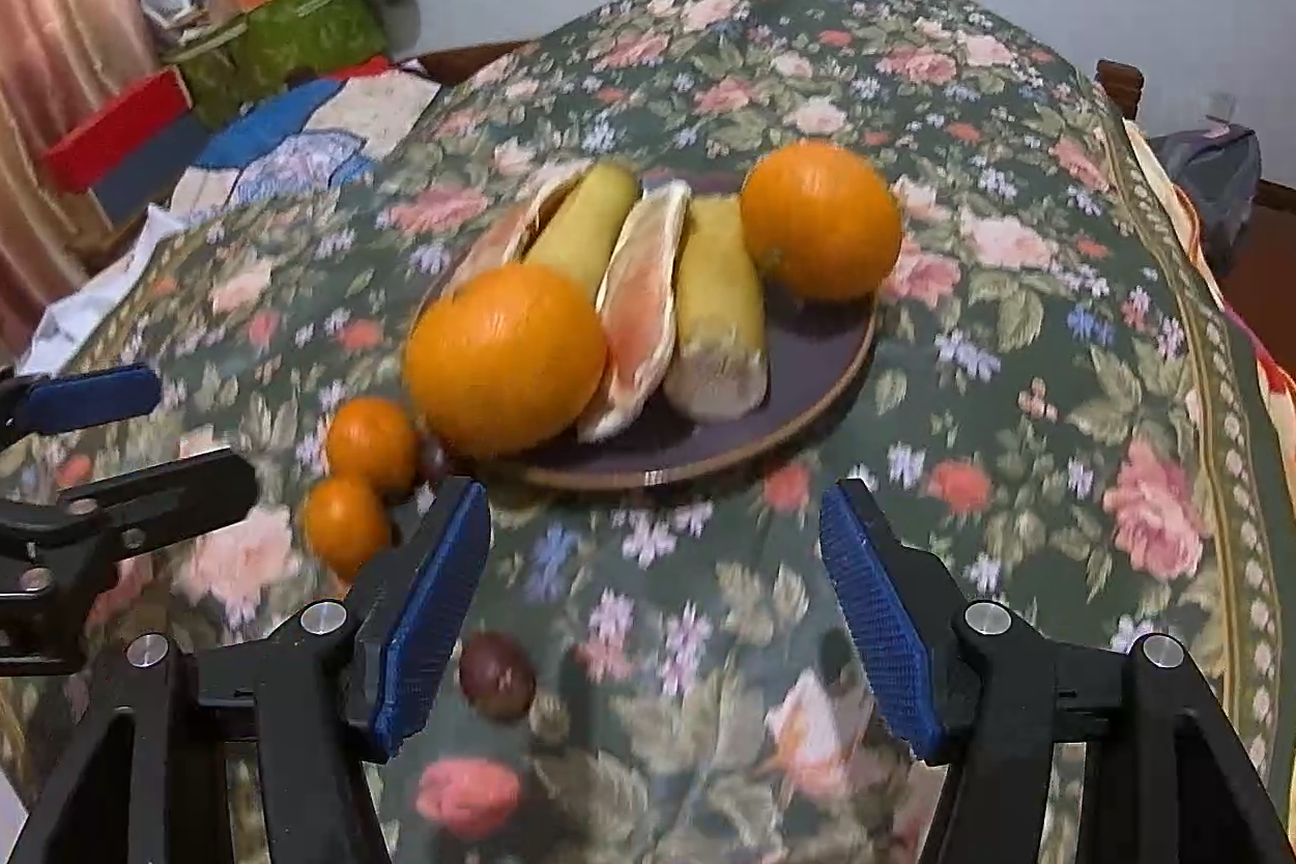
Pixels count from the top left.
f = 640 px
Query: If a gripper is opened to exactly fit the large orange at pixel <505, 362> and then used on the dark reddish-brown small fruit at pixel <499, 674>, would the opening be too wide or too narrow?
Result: too wide
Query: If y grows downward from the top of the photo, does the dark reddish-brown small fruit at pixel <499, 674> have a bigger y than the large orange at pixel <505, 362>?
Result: yes
